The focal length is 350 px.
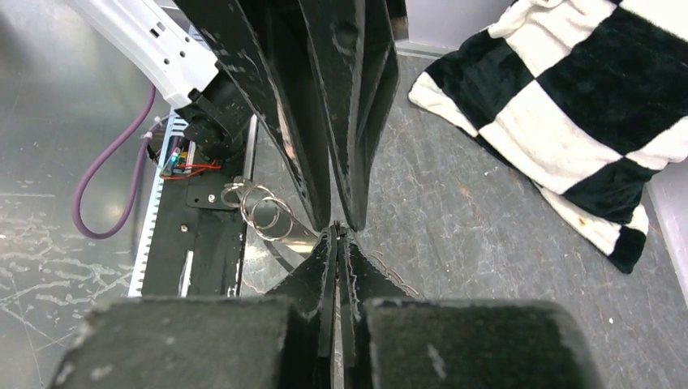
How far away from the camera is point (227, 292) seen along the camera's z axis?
447 mm

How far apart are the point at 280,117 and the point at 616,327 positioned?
633mm

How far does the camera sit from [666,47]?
40.2cm

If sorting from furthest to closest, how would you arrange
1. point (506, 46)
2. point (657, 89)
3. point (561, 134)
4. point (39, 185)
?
point (506, 46), point (561, 134), point (39, 185), point (657, 89)

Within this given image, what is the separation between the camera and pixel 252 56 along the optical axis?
0.376 feet

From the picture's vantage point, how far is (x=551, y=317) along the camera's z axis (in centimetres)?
3.2

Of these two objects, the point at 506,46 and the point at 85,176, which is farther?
the point at 506,46

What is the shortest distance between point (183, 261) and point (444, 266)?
35.9cm

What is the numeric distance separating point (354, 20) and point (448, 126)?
1.762 ft

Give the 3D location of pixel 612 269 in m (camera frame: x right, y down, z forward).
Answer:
(0.437, 0.119, 0.560)

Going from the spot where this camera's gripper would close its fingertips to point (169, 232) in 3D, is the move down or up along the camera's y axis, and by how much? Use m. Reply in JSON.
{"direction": "down", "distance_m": 0.031}

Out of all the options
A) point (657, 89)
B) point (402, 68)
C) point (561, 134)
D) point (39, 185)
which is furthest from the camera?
point (402, 68)

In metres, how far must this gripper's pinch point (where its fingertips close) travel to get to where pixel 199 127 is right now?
0.299

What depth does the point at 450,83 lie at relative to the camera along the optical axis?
0.611 meters

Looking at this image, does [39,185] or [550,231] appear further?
[550,231]

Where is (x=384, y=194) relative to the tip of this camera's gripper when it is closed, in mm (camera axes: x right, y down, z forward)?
(67, -19, 389)

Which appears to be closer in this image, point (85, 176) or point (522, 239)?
point (85, 176)

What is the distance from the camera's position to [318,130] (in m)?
0.139

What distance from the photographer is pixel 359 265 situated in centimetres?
10.0

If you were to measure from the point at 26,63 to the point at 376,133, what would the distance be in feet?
1.999

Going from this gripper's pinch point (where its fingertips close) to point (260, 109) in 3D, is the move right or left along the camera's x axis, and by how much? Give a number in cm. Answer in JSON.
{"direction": "left", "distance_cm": 2.8}

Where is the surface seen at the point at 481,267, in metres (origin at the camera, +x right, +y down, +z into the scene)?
(0.208, 0.108, 0.521)

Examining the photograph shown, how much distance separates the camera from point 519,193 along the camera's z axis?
0.581 meters

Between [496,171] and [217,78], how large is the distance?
454mm

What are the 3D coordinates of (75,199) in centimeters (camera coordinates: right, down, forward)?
(-34.1, 0.5, 44.3)

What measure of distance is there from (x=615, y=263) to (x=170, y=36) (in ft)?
2.306

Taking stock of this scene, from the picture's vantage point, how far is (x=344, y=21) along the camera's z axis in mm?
104
